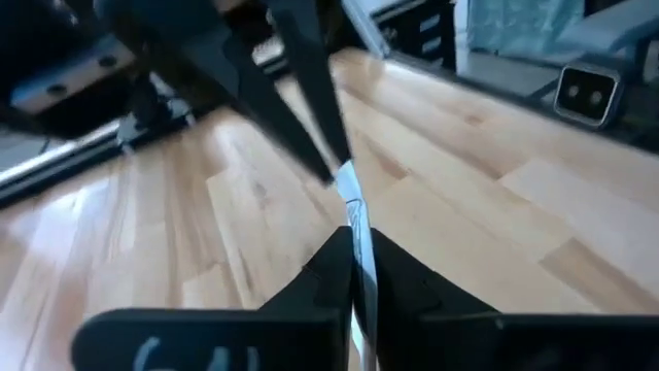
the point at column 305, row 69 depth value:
10 cm.
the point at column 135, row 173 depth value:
47 cm.
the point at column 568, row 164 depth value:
26 cm.
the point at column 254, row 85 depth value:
10 cm.
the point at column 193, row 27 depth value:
10 cm.
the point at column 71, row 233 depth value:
39 cm.
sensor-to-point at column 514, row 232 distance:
23 cm.
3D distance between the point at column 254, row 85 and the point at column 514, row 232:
21 cm.
